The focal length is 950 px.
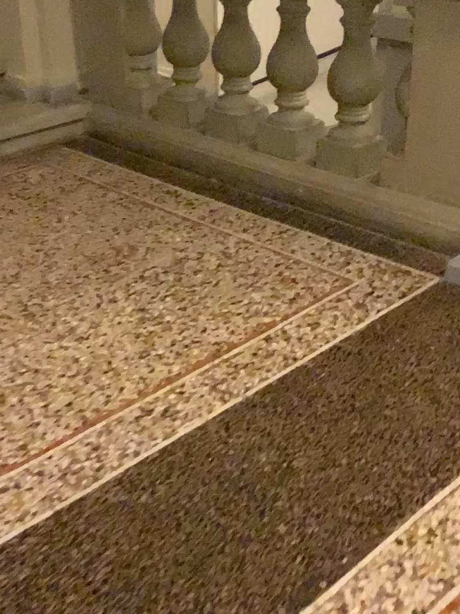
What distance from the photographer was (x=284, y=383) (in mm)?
2339

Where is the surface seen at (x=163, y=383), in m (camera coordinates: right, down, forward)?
(-0.16, 0.19, 2.34)

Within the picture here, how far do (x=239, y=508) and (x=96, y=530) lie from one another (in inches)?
11.4

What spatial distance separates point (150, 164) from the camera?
3736mm

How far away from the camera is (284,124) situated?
3377mm

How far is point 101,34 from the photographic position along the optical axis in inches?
148

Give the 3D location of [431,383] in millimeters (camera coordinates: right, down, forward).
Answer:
(496, 188, 2342)

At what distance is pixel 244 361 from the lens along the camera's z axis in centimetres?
243

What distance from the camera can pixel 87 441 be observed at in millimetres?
2137

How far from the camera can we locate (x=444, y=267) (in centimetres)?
280

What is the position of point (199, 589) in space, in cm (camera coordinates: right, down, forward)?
(-6, 51, 173)

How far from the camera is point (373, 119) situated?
306 cm

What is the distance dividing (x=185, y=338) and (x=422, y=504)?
0.84 metres

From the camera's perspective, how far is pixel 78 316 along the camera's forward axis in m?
2.65
